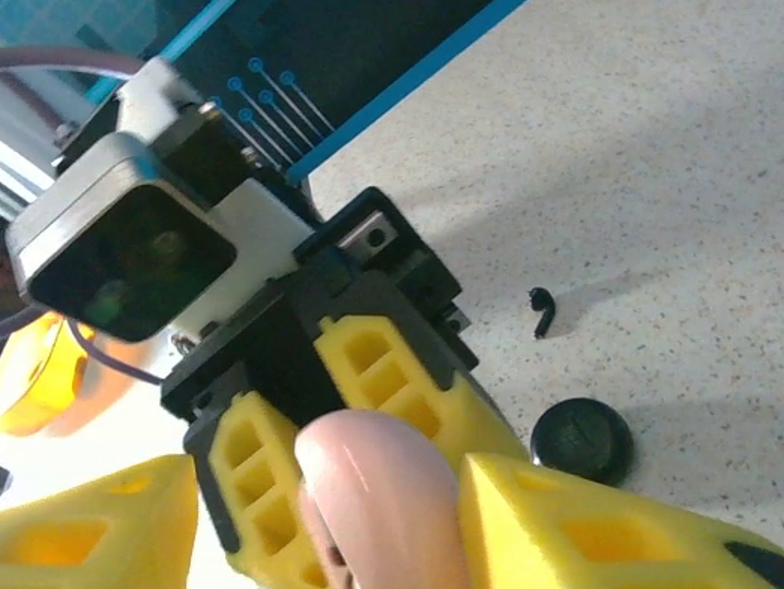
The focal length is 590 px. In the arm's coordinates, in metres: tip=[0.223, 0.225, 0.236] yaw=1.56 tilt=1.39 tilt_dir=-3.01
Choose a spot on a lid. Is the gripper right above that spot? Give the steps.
Lid: pixel (379, 492)
Going straight down, the gripper lands at: (348, 497)
Offset right in the picture ~ 0.005 m
Offset up in the picture ~ 0.000 m
Picture right, in the arm's axes = (cos(yaw), sin(yaw)) = (cos(1.56), sin(1.56)) = (0.011, 1.000)
Picture up, in the arm's axes = (-sin(yaw), cos(yaw)) = (-1.000, 0.011)
Move = offset right * picture right + offset up * picture up = 0.005 * (0.011, 1.000) + 0.000 * (-1.000, 0.011) = (0.000, 0.005) m
Target = tip + move = (0.223, 0.225) + (0.000, 0.005) = (0.223, 0.230) m
Length of the move = sqrt(0.000**2 + 0.005**2) = 0.005 m
Lined up (within 0.02 m)? 0.005 < 0.02, so yes
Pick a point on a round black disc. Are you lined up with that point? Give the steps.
Round black disc: pixel (580, 439)
Going straight down, the gripper lands at: (348, 497)
Offset right in the picture ~ -0.002 m
Offset up in the picture ~ 0.119 m
Picture right, in the arm's axes = (cos(yaw), sin(yaw)) = (cos(1.56), sin(1.56)) = (0.011, 1.000)
Picture up, in the arm's axes = (-sin(yaw), cos(yaw)) = (-1.000, 0.011)
Move = offset right * picture right + offset up * picture up = -0.002 * (0.011, 1.000) + 0.119 * (-1.000, 0.011) = (-0.119, -0.001) m
Target = tip + move = (0.223, 0.225) + (-0.119, -0.001) = (0.104, 0.224) m
Length of the move = sqrt((-0.119)**2 + (-0.001)**2) = 0.119 m
Lined up (within 0.02 m)? 0.119 >= 0.02, so no
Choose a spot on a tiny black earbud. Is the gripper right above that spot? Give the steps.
Tiny black earbud: pixel (545, 308)
Going straight down, the gripper lands at: (348, 497)
Offset right in the picture ~ 0.006 m
Offset up in the picture ~ 0.219 m
Picture right, in the arm's axes = (cos(yaw), sin(yaw)) = (cos(1.56), sin(1.56)) = (0.011, 1.000)
Picture up, in the arm's axes = (-sin(yaw), cos(yaw)) = (-1.000, 0.011)
Move = offset right * picture right + offset up * picture up = 0.006 * (0.011, 1.000) + 0.219 * (-1.000, 0.011) = (-0.219, 0.008) m
Target = tip + move = (0.223, 0.225) + (-0.219, 0.008) = (0.004, 0.233) m
Length of the move = sqrt((-0.219)**2 + 0.008**2) = 0.219 m
Lined up (within 0.02 m)? 0.219 >= 0.02, so no
